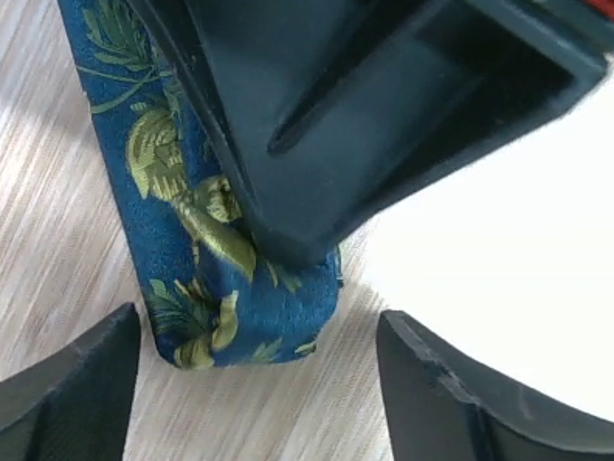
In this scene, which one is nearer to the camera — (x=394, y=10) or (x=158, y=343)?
(x=394, y=10)

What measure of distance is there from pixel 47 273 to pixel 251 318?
2.26 inches

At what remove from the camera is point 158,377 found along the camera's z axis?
15.2 cm

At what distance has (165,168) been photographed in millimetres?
142

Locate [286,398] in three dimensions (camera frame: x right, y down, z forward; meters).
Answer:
(-0.005, 0.043, 0.155)

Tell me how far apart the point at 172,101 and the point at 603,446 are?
11.2cm

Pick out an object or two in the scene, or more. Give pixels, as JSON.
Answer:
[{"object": "navy tie", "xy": [185, 236]}]

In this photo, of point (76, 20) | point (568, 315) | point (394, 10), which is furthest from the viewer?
point (568, 315)

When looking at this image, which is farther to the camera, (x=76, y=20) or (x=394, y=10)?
(x=76, y=20)

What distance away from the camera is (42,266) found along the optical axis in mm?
147

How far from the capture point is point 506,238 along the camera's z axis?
155 millimetres

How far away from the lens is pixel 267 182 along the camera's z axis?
0.115m

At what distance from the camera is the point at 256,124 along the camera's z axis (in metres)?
0.104

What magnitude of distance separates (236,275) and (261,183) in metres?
0.022

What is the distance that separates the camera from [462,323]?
156 mm

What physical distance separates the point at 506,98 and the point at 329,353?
86 millimetres

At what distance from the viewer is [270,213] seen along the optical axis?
121mm

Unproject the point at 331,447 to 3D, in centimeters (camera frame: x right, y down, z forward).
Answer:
(0.6, 5.6, 15.7)
